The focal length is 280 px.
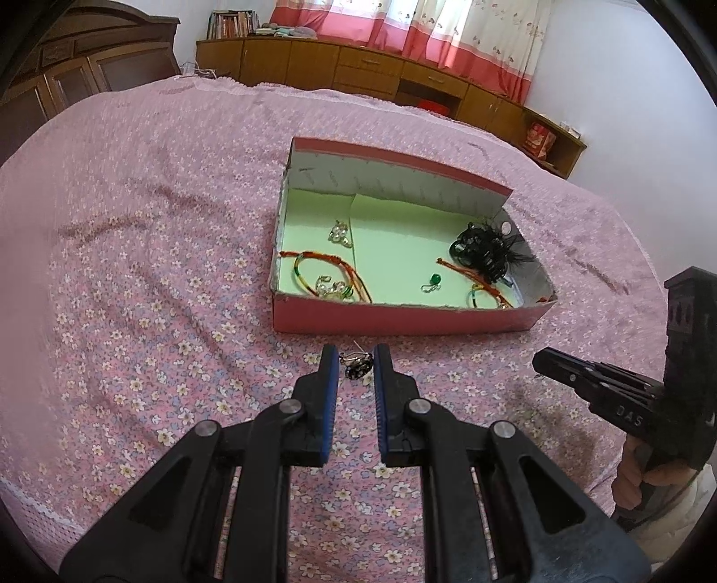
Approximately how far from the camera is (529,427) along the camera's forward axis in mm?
174

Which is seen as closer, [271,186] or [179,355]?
[179,355]

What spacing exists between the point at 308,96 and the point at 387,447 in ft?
3.60

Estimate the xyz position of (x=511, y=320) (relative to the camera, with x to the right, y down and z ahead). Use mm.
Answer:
(145, 31, 223)

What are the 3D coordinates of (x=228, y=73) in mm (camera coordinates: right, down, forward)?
(-894, -1516, 1371)

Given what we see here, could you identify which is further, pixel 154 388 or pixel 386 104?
pixel 386 104

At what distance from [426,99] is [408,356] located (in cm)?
245.5

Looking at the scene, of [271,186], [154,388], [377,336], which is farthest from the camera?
[271,186]

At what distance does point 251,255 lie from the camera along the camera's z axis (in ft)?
0.76

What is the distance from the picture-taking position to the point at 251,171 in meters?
0.33

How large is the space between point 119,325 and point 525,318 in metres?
0.36

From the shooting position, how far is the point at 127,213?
228 mm

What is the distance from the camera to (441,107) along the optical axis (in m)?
1.92

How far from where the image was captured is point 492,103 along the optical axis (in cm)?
174.5

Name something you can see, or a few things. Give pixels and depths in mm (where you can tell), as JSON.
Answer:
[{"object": "pink flowered bedspread", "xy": [135, 269], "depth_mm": 189}, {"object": "dark earring", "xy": [359, 364]}, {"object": "green-bead earring", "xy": [433, 281], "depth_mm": 263}, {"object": "pink box", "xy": [403, 321], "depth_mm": 194}]

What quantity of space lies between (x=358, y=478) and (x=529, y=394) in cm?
16.6

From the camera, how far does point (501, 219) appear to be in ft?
1.05

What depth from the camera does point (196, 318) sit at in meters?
0.18
